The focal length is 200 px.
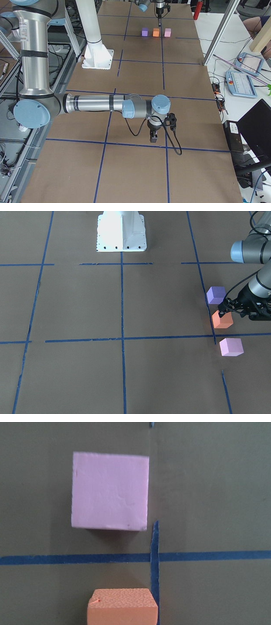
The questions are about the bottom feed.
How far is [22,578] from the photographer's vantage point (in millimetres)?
215

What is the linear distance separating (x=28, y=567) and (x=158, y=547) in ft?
0.466

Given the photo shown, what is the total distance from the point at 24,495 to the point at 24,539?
0.157ft

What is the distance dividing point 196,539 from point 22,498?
19.8cm

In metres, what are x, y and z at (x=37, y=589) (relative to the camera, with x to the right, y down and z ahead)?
(-0.105, 0.070, 0.216)

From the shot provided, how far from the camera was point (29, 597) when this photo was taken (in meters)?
0.215

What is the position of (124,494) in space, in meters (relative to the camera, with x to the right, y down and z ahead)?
(-0.009, -0.025, 0.168)

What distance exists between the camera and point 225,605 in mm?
231

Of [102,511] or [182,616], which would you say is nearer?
[102,511]

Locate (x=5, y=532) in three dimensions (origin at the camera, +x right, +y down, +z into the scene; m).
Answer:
(-0.139, 0.010, 0.215)

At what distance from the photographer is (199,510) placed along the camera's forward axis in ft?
0.768

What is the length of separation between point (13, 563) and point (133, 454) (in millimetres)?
176

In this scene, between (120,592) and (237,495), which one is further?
(237,495)

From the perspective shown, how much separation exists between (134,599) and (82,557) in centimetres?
7.3

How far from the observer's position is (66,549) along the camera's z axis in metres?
0.220

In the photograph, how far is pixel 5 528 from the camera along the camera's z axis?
0.216 meters

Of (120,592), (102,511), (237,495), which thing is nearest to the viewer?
(102,511)

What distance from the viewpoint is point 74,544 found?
0.221 metres

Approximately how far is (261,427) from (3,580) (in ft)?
1.126

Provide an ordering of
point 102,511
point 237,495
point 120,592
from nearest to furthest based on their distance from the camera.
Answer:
point 102,511 < point 120,592 < point 237,495

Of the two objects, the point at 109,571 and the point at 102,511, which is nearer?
the point at 102,511

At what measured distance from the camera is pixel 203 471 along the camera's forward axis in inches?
9.31

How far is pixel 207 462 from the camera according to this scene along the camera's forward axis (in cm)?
23.7
